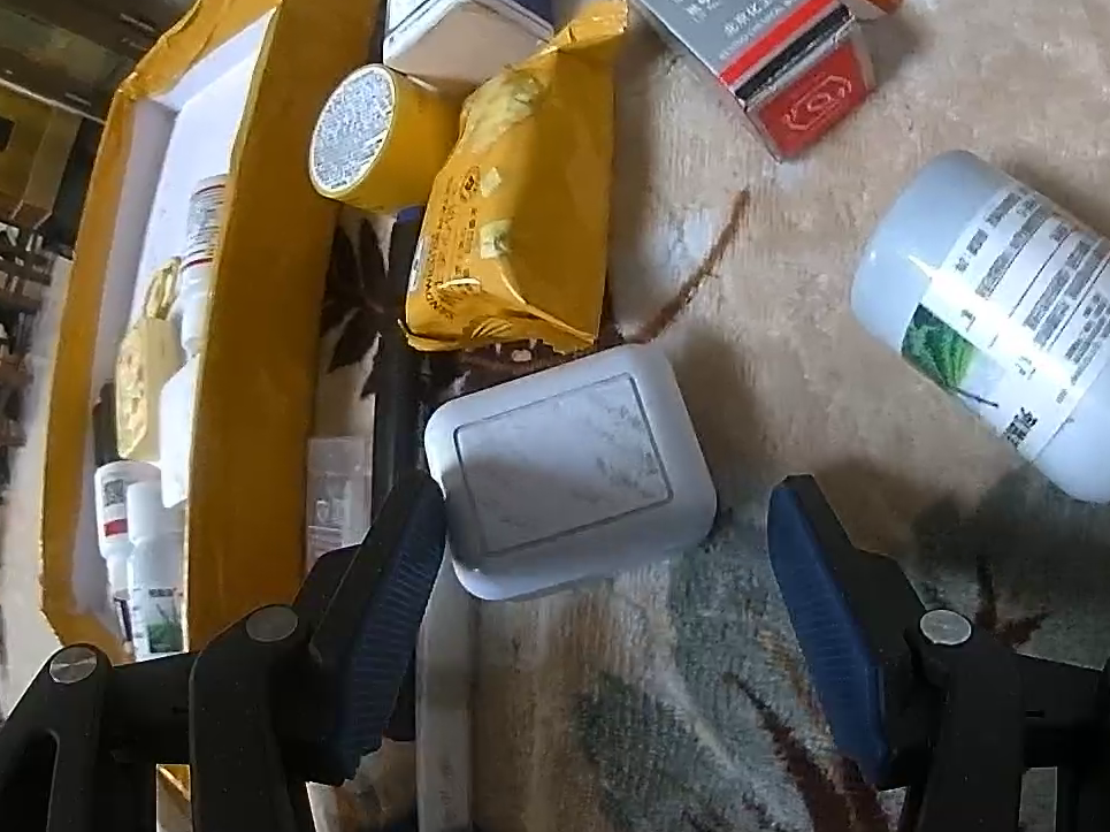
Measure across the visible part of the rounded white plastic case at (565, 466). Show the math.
Real span ≈ 3.8 cm
Endpoints: (539, 372), (597, 576)
Span in pixels = √((597 − 539)² + (576 − 372)²) = 212 px
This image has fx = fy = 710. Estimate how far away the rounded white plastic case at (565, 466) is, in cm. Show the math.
Distance from the camera = focal length × real span ÷ span in pixels = 710 × 3.8 ÷ 212 = 12.7 cm
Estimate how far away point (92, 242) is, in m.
0.32
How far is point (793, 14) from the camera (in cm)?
11.4
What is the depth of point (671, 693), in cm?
12.8
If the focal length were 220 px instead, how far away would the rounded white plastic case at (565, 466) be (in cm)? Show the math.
Distance from the camera = focal length × real span ÷ span in pixels = 220 × 3.8 ÷ 212 = 3.9 cm
